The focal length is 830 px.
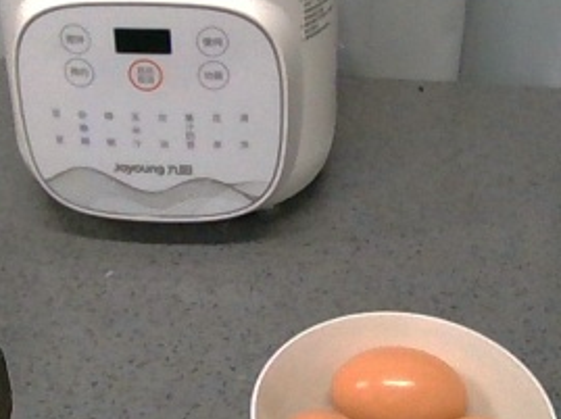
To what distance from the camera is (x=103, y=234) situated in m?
0.519

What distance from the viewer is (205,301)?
0.463 meters

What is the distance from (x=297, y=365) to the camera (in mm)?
364

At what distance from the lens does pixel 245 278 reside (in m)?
0.480

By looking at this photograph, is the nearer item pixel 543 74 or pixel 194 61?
pixel 194 61

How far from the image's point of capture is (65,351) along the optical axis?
1.403ft

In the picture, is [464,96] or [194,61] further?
[464,96]

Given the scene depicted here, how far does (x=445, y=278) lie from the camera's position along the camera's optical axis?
0.481 metres

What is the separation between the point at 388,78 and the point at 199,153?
0.312 meters

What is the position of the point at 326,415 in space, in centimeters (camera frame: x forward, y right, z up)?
(33.8, 1.8, -8.3)

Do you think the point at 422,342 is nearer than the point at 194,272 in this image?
Yes

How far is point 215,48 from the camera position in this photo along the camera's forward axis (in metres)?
0.433

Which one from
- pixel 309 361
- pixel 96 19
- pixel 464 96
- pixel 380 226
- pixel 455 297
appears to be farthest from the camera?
pixel 464 96

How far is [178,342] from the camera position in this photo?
434mm

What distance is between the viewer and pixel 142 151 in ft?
1.523

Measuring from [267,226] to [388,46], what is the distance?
274mm

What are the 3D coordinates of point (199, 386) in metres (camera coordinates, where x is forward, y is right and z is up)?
(0.406, -0.040, -0.086)

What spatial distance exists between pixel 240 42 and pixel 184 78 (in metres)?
0.036

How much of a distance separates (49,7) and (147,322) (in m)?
0.173

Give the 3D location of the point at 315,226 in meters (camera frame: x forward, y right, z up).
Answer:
(0.527, 0.022, -0.010)

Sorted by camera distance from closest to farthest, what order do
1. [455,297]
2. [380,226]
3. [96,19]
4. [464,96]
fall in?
[96,19]
[455,297]
[380,226]
[464,96]

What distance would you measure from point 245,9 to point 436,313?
19.2cm
